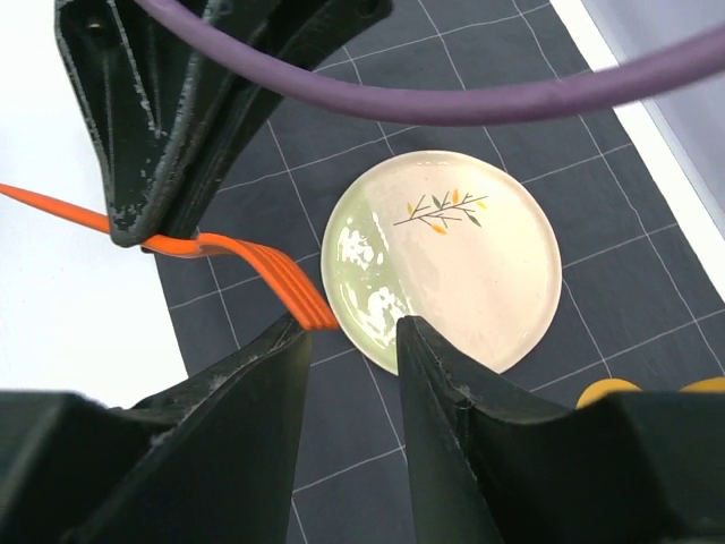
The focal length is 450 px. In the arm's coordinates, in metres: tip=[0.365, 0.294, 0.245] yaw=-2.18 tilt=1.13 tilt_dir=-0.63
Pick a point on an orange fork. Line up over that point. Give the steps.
Orange fork: at (286, 278)
Going straight down, the gripper lands at: (340, 361)
Error right in the image ≈ -0.020 m
Error up in the image ≈ 0.009 m
Image right, in the arm's axes = (cos(yaw), sin(yaw)) = (cos(-2.18), sin(-2.18)) = (-0.572, -0.820)
Image up, in the arm's axes = (-sin(yaw), cos(yaw)) = (0.820, -0.572)
Move = error right × image right + error up × image up = -0.020 × (-0.572, -0.820) + 0.009 × (0.820, -0.572) = (0.019, 0.011) m
Goal = tip + move = (0.365, 0.294) + (0.019, 0.011) = (0.384, 0.305) m
Length of the move = √(0.019² + 0.011²) = 0.022 m
Lined up already (within 0.02 m)? 0.022 ≥ 0.02, so no
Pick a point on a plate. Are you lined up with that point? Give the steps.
Plate: at (436, 237)
Going straight down, the gripper lands at: (340, 361)
Error right in the image ≈ 0.084 m
Error up in the image ≈ 0.110 m
Image right, in the arm's axes = (cos(yaw), sin(yaw)) = (cos(-2.18), sin(-2.18)) = (-0.572, -0.820)
Image up, in the arm's axes = (-sin(yaw), cos(yaw)) = (0.820, -0.572)
Move = error right × image right + error up × image up = 0.084 × (-0.572, -0.820) + 0.110 × (0.820, -0.572) = (0.042, -0.132) m
Goal = tip + move = (0.365, 0.294) + (0.042, -0.132) = (0.407, 0.162) m
Length of the move = √(0.042² + (-0.132)²) = 0.139 m
Lined up (within 0.02 m)? 0.139 ≥ 0.02, so no
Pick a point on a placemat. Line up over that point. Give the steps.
Placemat: at (640, 316)
Going straight down, the gripper lands at: (340, 361)
Error right in the image ≈ 0.268 m
Error up in the image ≈ 0.042 m
Image right, in the arm's axes = (cos(yaw), sin(yaw)) = (cos(-2.18), sin(-2.18)) = (-0.572, -0.820)
Image up, in the arm's axes = (-sin(yaw), cos(yaw)) = (0.820, -0.572)
Move = error right × image right + error up × image up = 0.268 × (-0.572, -0.820) + 0.042 × (0.820, -0.572) = (-0.119, -0.244) m
Goal = tip + move = (0.365, 0.294) + (-0.119, -0.244) = (0.246, 0.050) m
Length of the move = √((-0.119)² + (-0.244)²) = 0.271 m
Lined up already (within 0.02 m)? 0.271 ≥ 0.02, so no
